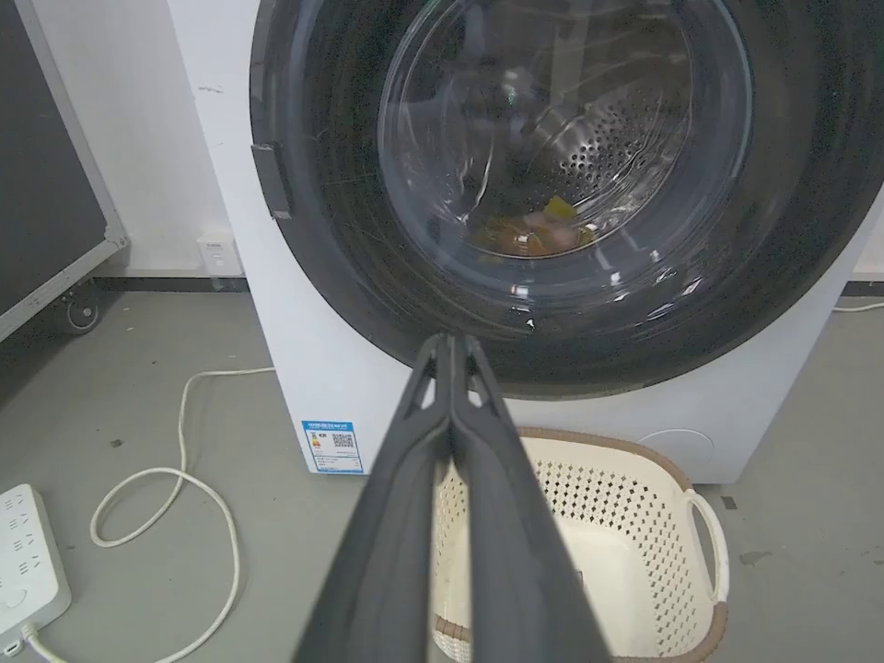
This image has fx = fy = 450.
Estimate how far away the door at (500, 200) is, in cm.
36.2
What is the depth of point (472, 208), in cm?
44.5
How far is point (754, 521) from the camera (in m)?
0.611
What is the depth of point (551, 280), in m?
0.473
